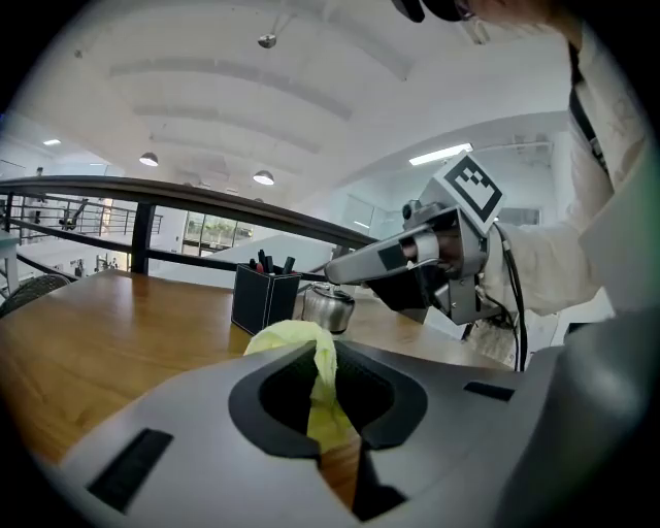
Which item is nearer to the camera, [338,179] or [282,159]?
[338,179]

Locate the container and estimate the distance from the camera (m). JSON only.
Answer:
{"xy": [327, 306], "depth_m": 0.143}

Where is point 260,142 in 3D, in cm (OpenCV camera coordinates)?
(-182.5, -324.1, 336.0)

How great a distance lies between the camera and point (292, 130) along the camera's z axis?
297.4 cm

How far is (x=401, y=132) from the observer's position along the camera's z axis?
4.636ft

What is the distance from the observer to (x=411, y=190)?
3.352m

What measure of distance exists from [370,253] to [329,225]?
0.526m

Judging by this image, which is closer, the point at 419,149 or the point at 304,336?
the point at 304,336

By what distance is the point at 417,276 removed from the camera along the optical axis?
15.7 cm

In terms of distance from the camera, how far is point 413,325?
48.8 cm

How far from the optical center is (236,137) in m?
3.099

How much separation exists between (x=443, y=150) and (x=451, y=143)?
0.420 ft

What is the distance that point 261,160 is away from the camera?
13.442 feet

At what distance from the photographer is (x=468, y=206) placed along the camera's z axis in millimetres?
97

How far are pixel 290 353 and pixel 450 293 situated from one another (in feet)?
0.481

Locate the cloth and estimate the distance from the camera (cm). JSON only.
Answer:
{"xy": [326, 363], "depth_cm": 9.2}

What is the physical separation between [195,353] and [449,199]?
347mm

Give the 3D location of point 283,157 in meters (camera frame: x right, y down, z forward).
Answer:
(-1.327, -3.109, 3.939)

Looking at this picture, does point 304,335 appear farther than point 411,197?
No
